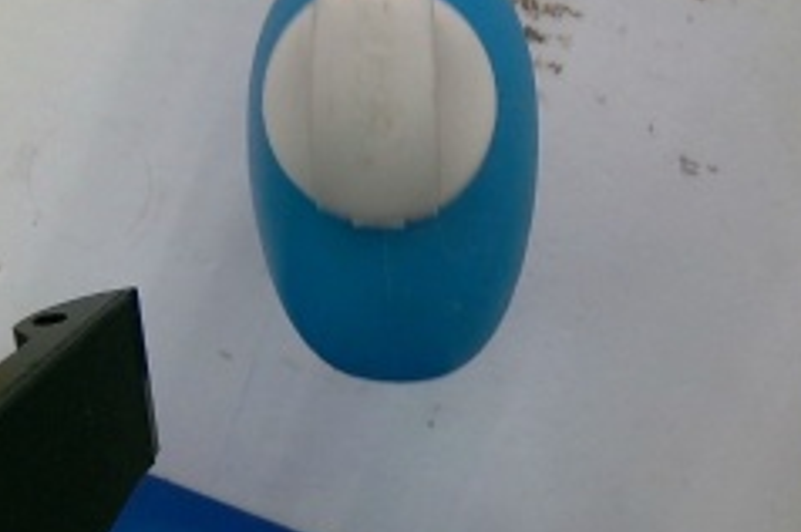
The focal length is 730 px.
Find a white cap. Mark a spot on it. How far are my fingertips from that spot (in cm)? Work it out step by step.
Where the fingertips would meet: pixel (490, 348), depth ≈ 11.4 cm
White cap: pixel (381, 89), depth ≈ 9.2 cm
Forward = object depth - fingertip depth = 9.2 - 11.4 = -2.2 cm
Right of the fingertips ≈ -1.5 cm
Down from the fingertips ≈ -3.4 cm
Distance = √(forward² + right² + down²) = √((-2.2)² + (-1.5)² + (-3.4)²) = 4.3 cm
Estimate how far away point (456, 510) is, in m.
0.302
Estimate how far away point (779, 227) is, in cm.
28.7
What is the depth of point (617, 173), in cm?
28.6
